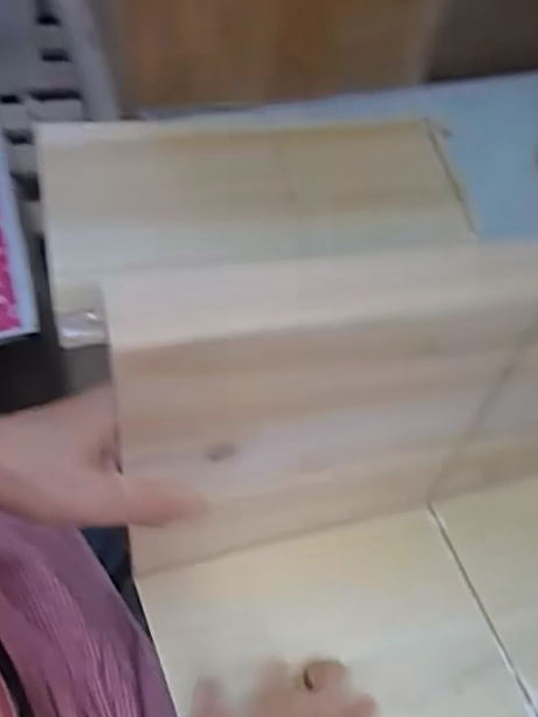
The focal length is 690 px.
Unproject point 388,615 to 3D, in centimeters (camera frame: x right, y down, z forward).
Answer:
(7.6, 16.3, 41.2)

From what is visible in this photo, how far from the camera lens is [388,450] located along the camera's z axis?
0.396 meters

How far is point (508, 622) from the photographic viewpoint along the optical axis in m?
0.415

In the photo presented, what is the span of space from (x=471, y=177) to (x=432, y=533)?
1.299 feet

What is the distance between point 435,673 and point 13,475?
267mm

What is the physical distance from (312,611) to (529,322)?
21.2cm

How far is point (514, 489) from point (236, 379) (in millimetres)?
268

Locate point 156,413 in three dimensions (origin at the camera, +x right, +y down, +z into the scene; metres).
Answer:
(-0.048, 0.026, 0.298)

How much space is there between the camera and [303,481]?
38.9 centimetres

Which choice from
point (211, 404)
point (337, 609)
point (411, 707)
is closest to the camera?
point (211, 404)

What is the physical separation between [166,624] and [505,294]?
0.263 metres

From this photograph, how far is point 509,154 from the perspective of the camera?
0.699 meters

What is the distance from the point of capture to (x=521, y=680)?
39.2cm

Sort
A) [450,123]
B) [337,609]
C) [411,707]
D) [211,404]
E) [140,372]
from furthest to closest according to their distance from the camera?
[450,123] > [337,609] > [411,707] > [211,404] > [140,372]

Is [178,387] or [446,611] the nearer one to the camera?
[178,387]

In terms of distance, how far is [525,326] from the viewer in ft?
1.116

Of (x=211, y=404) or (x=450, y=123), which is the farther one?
(x=450, y=123)

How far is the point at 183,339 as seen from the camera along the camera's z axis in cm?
27.1

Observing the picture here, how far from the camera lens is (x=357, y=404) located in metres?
0.344

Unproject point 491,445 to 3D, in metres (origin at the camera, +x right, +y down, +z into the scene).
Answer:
(0.139, 0.057, 0.428)

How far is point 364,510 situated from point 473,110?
0.453 m

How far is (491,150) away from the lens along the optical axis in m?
0.700

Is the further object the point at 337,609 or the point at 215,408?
the point at 337,609
